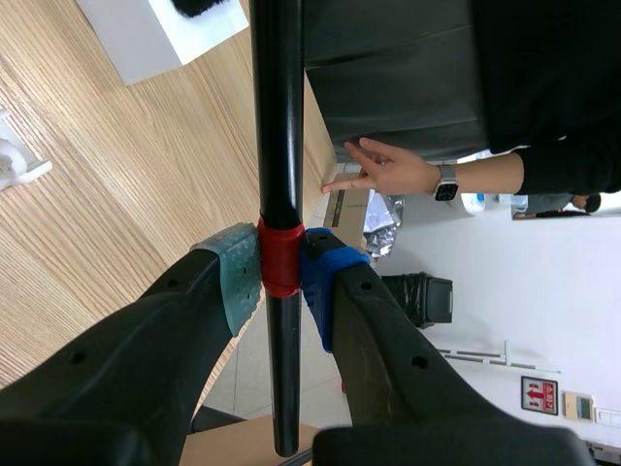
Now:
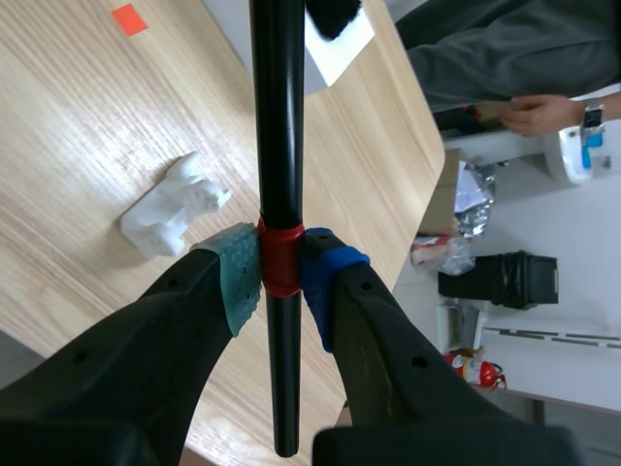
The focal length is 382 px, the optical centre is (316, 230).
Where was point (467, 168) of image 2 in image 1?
[377, 191]
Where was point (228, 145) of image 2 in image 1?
[63, 113]
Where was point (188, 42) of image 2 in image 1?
out of view
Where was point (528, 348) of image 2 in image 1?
hidden
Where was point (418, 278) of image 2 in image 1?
hidden
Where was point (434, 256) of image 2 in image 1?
hidden
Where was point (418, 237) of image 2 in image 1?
hidden
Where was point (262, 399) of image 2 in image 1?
hidden
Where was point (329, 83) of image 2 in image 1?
[184, 62]
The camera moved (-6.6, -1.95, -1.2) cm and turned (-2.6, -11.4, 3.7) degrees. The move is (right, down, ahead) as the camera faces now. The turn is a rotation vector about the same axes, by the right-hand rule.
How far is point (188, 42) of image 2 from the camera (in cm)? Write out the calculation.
Same point in image 1: out of view, so can't triangulate
Depth by eye ≈ 31.5 cm
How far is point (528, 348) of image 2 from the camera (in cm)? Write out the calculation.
Same point in image 1: hidden, so can't triangulate
Depth by eye ≈ 207.5 cm
